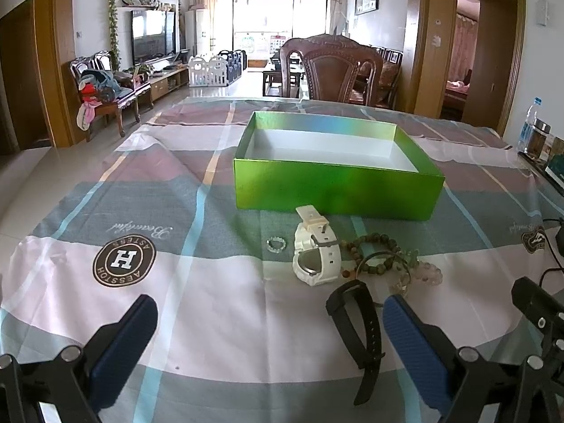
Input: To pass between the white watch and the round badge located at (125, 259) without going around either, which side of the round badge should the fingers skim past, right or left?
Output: right
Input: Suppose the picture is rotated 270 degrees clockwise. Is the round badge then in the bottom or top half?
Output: bottom
